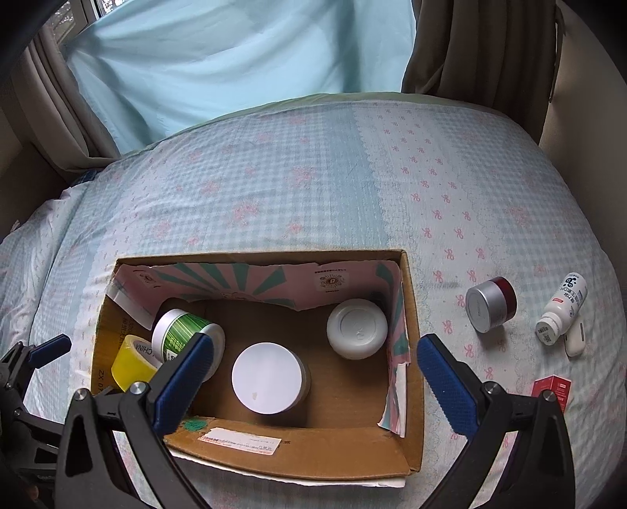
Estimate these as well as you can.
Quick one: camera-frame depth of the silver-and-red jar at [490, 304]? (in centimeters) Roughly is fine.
Around 19 centimeters.
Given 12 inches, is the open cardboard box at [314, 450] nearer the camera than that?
yep
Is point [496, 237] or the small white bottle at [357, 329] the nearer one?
The small white bottle at [357, 329] is the nearer one.
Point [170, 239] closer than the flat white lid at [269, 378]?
nope
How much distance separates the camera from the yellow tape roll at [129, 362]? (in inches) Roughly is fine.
Roughly 6 inches.
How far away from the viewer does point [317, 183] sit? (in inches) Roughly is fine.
Maybe 14 inches.
